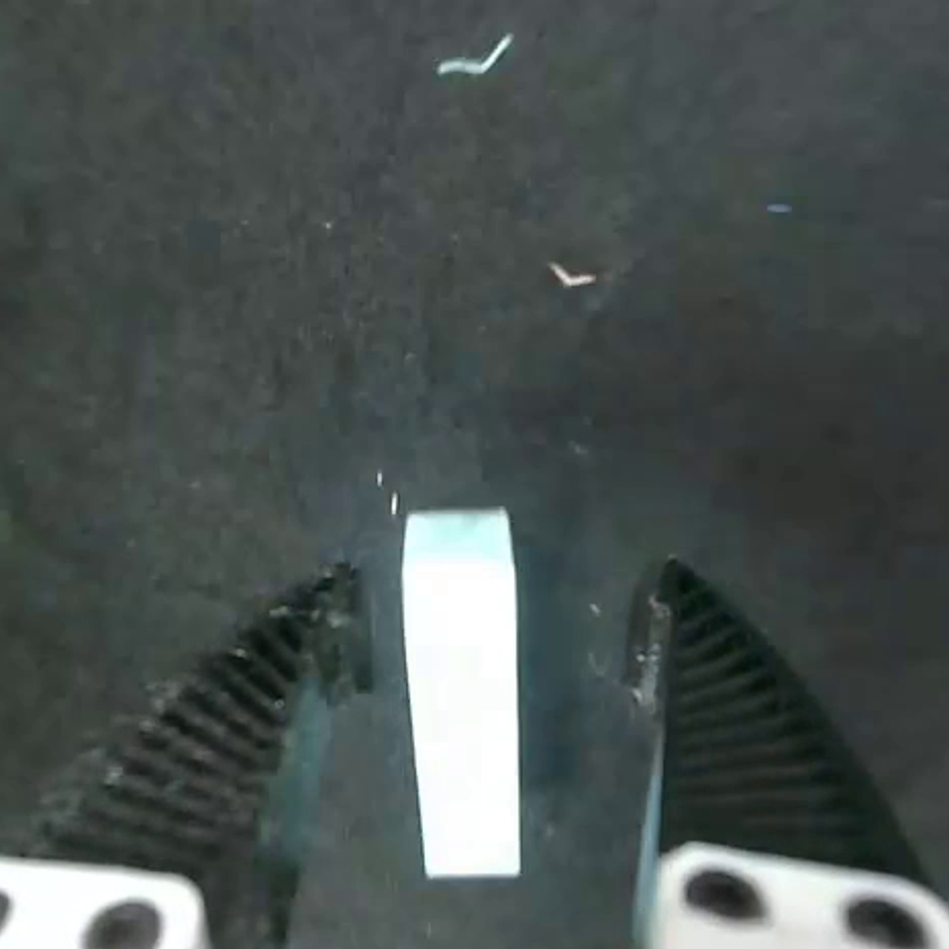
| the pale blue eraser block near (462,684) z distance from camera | 14 cm |
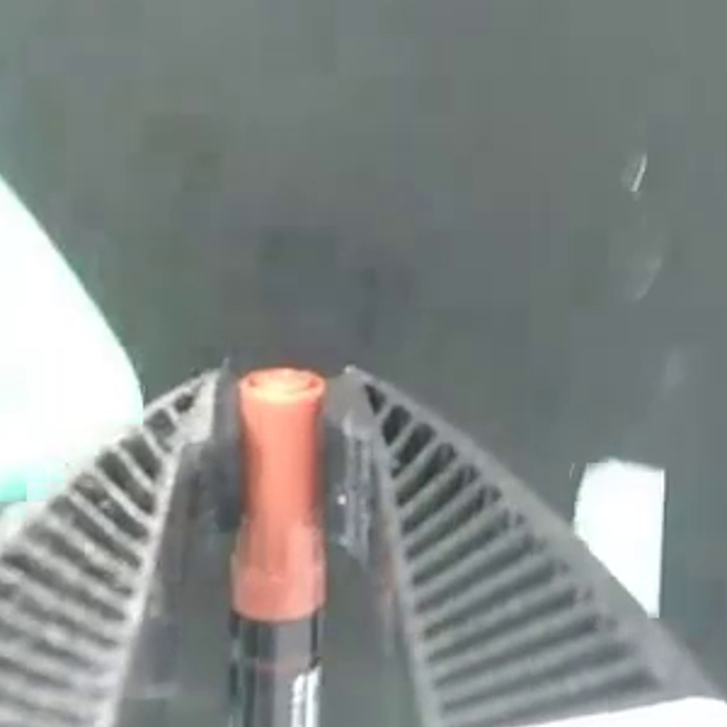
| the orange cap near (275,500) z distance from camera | 14 cm |
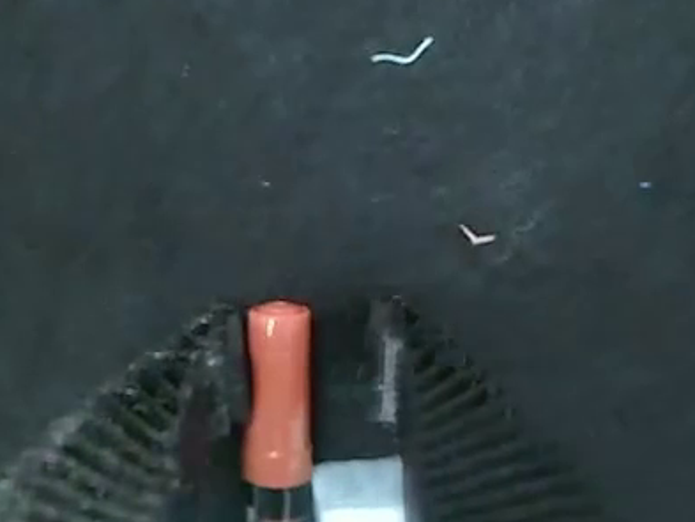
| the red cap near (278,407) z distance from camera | 12 cm |
